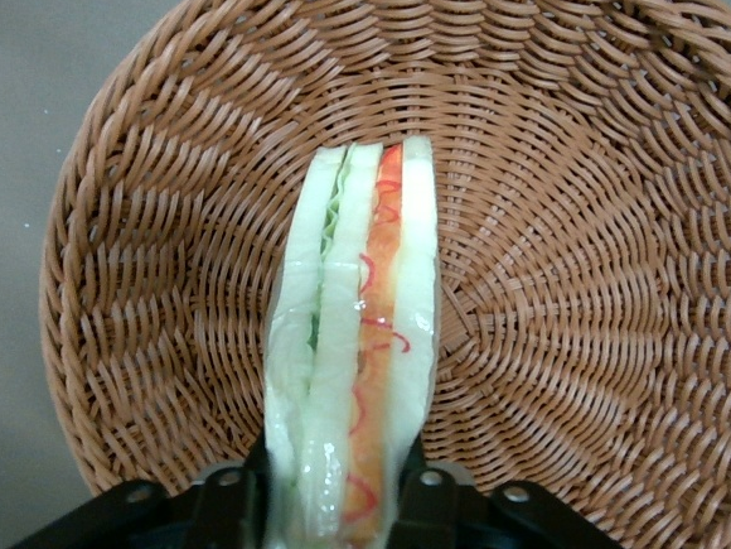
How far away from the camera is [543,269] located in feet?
0.69

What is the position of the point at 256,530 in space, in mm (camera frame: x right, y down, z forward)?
(-25, 59, 112)

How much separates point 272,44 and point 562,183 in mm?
128

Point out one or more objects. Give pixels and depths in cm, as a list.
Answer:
- small triangular wedge sandwich [354,354]: 13.8 cm

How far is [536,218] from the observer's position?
0.678 ft

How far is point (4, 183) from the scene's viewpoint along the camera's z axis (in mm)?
231

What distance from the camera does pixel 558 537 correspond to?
0.303 ft

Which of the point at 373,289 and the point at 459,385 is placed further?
the point at 459,385

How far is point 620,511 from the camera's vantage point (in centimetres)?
21.1

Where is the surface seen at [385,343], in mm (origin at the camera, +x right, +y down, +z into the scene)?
(6, 20, 140)

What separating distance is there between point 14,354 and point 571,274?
267 mm

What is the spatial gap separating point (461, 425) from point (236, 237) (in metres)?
0.13

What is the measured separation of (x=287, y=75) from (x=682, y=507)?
9.35 inches

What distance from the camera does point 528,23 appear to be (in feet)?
0.58

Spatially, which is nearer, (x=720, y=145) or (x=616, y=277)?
(x=720, y=145)

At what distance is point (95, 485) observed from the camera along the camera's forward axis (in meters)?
0.19

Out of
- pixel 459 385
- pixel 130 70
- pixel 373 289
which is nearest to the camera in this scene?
pixel 373 289

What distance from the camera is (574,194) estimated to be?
0.20 meters
